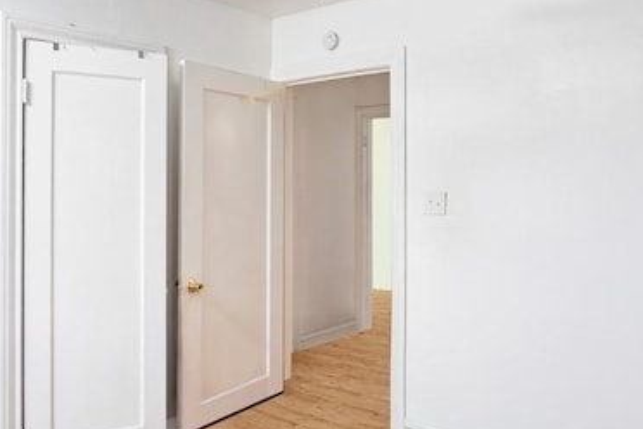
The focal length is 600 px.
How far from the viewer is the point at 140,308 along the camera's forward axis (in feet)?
10.1

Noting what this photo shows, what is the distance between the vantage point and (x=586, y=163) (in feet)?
8.95

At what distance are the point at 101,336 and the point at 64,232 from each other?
0.54m

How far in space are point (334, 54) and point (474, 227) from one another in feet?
4.51

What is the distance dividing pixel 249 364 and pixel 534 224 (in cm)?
196

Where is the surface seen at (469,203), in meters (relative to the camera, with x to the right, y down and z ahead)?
(0.76, -0.06, 3.08)

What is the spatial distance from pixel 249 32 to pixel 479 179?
1.80 metres

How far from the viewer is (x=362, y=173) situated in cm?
596

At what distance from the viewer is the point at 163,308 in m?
3.17

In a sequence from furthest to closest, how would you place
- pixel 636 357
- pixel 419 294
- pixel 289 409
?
pixel 289 409 → pixel 419 294 → pixel 636 357

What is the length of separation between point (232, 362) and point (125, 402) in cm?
77

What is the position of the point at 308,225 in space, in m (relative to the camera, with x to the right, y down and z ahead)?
(-0.12, 0.10, 5.38)

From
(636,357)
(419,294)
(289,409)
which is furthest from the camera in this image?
(289,409)

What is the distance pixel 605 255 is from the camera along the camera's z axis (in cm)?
269

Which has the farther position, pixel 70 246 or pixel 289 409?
pixel 289 409

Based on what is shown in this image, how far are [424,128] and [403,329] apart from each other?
110cm

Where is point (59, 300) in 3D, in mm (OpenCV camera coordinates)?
(-1232, 404, 2827)

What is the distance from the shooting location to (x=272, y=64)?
402 centimetres

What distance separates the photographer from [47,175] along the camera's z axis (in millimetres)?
2774

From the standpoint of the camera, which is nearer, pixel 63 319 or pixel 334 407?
pixel 63 319

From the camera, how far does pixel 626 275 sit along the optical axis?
264 cm

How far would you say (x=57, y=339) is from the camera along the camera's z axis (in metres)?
2.83

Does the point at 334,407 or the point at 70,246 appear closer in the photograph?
the point at 70,246
